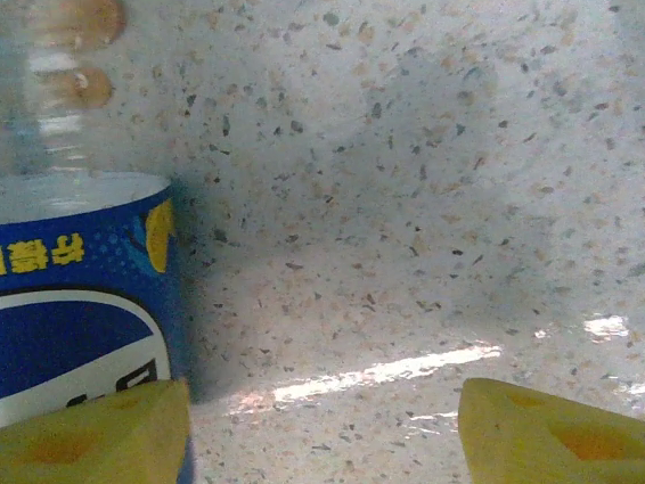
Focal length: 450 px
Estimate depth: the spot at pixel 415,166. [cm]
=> About 10.2 centimeters from the camera.
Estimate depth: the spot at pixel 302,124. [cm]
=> About 10.4 centimeters from the camera.
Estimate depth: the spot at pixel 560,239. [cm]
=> About 10.0 centimeters from the camera.
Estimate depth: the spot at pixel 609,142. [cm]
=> About 9.3 centimeters from the camera.
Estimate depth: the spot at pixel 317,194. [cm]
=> About 10.8 centimeters from the camera.
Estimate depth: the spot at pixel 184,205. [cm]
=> About 11.6 centimeters from the camera.
